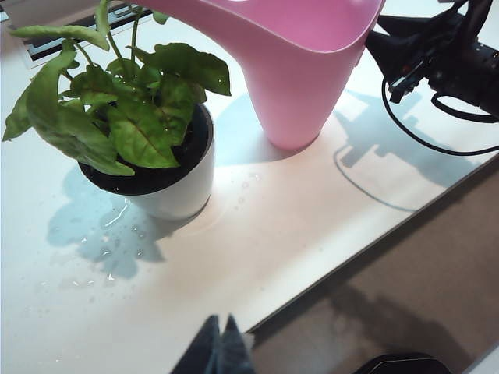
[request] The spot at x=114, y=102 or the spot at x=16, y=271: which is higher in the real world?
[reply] the spot at x=114, y=102
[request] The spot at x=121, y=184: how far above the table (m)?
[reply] around 0.13 meters
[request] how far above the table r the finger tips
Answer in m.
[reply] around 0.32 meters
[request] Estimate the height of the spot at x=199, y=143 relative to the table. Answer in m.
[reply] around 0.13 meters
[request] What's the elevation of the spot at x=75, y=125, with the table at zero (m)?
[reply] around 0.25 meters
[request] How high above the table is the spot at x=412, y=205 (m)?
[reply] around 0.00 meters
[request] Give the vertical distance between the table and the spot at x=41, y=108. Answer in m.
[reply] around 0.25 meters
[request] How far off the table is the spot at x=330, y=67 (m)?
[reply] around 0.18 meters
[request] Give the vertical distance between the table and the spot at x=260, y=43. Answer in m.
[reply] around 0.22 meters
